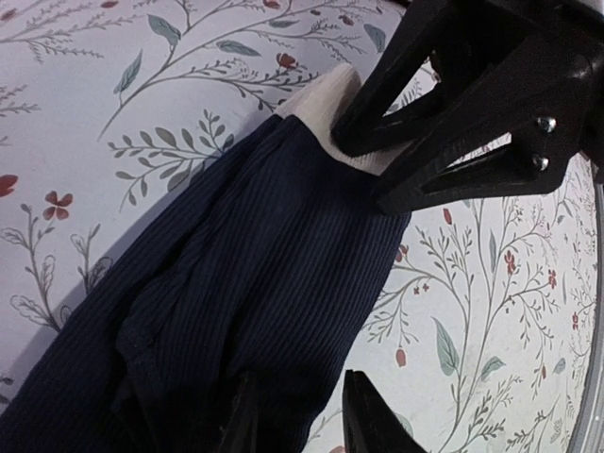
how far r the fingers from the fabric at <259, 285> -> 1.4 in in a straight line.
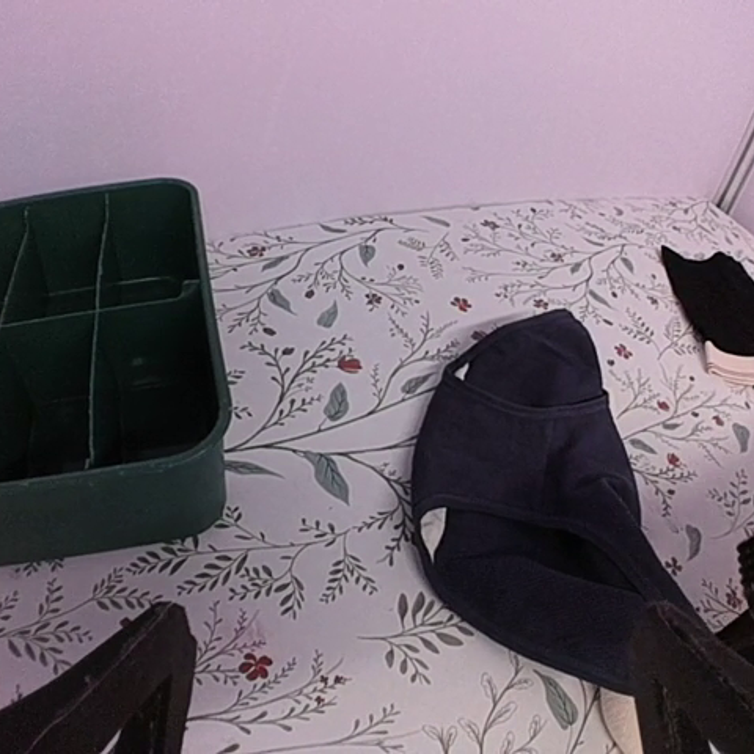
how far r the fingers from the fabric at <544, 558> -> 7.7 in in a straight line.
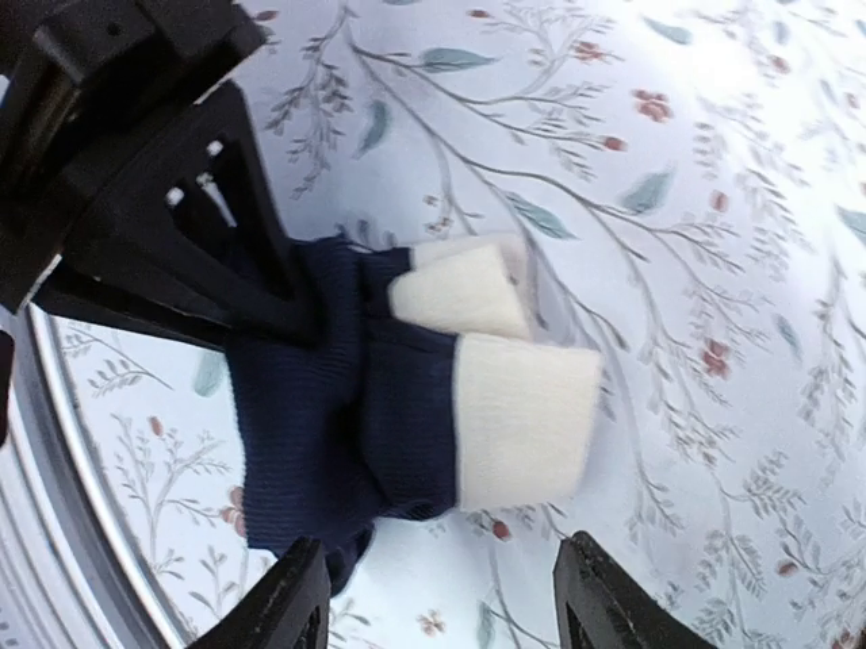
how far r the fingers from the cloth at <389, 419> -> 1.7 in in a straight line.
